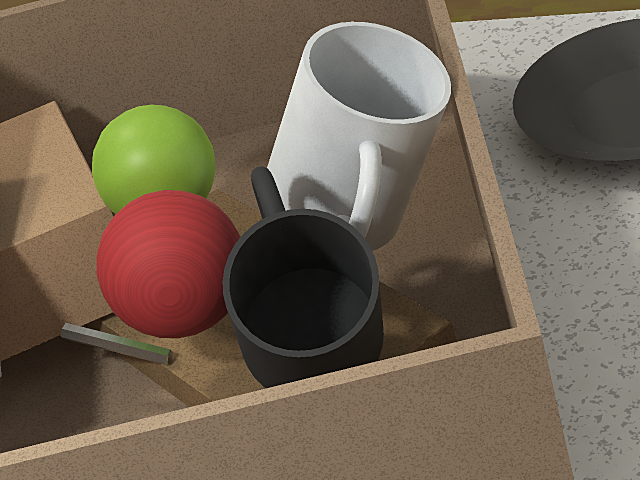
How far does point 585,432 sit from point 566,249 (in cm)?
14.0

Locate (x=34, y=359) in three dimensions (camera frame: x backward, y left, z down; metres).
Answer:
(-1.028, 0.156, 0.065)

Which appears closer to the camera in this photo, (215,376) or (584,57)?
(215,376)

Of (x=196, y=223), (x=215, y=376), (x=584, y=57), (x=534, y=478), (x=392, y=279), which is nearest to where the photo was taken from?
(x=534, y=478)

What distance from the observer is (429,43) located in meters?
1.13

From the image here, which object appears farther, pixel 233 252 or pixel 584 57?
pixel 584 57

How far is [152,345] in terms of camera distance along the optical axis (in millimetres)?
958

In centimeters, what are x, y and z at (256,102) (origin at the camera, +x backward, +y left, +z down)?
(-114.8, 3.9, -8.4)

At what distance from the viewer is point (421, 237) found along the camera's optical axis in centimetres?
103.1

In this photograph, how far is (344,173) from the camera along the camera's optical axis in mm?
911

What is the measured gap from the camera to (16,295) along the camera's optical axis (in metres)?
0.97

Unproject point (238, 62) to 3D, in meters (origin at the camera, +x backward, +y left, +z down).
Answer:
(-1.130, 0.049, -0.106)

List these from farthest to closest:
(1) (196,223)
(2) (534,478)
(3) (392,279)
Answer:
(3) (392,279), (1) (196,223), (2) (534,478)

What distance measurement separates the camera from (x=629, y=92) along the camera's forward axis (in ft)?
3.58

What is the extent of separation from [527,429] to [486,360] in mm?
44

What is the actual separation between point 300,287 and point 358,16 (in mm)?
252

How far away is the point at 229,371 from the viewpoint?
3.095 feet

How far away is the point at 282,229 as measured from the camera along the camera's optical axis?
87.1 centimetres

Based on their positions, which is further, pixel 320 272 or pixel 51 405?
pixel 51 405

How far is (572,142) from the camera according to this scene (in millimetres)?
1052

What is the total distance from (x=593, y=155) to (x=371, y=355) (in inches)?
8.32

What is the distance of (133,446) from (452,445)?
0.13 meters

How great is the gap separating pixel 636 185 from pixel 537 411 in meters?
0.27
